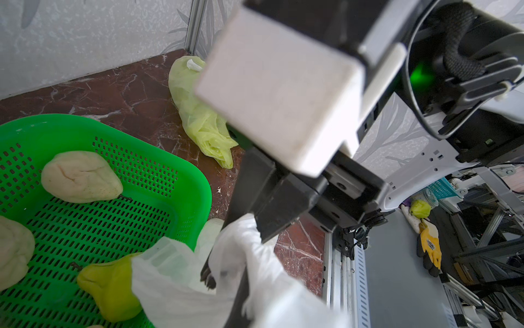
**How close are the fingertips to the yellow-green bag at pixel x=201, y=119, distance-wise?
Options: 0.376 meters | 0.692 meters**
0.376 meters

